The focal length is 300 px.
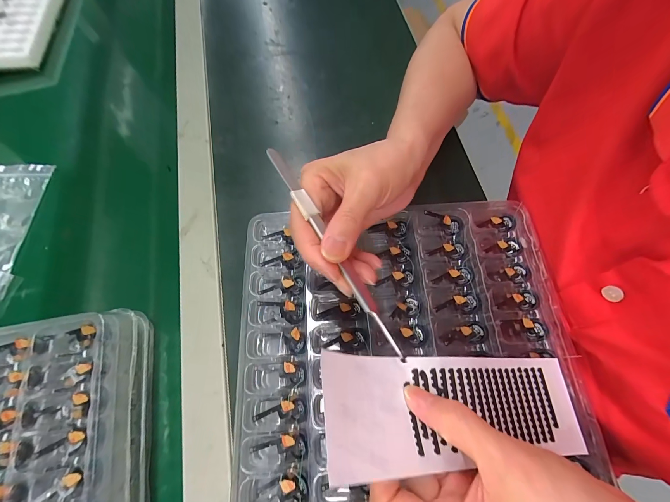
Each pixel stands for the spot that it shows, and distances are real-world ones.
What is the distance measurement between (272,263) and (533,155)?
25.6 centimetres

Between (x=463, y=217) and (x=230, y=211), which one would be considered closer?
(x=463, y=217)

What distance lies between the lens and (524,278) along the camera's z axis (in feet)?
0.857

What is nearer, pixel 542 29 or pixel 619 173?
pixel 619 173

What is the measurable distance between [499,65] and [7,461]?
498 mm

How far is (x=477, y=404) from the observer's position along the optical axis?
0.628ft

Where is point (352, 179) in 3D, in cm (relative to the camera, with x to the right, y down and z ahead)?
(1.2, -4.7, 19.8)

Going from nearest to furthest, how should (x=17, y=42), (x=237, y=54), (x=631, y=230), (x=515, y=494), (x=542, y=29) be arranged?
(x=515, y=494)
(x=631, y=230)
(x=542, y=29)
(x=17, y=42)
(x=237, y=54)

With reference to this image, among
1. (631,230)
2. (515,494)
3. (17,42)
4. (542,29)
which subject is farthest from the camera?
(17,42)

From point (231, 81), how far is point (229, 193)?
0.558 feet

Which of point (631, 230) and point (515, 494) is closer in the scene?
point (515, 494)

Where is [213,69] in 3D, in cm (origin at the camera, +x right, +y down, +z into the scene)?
(-15.6, -23.3, 38.4)

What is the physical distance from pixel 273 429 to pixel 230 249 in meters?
0.170

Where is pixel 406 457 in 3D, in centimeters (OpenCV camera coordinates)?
(3.8, 11.1, 16.1)

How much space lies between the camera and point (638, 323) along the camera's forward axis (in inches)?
7.77

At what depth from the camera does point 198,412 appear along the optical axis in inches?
10.15

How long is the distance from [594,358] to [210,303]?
327mm

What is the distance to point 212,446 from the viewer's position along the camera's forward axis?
0.252 metres

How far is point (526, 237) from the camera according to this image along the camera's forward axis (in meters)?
0.270

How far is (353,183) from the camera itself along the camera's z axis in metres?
0.197

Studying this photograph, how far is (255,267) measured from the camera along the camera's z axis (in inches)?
10.01

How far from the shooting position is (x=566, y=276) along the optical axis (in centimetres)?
23.9

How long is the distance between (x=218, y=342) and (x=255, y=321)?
63 mm
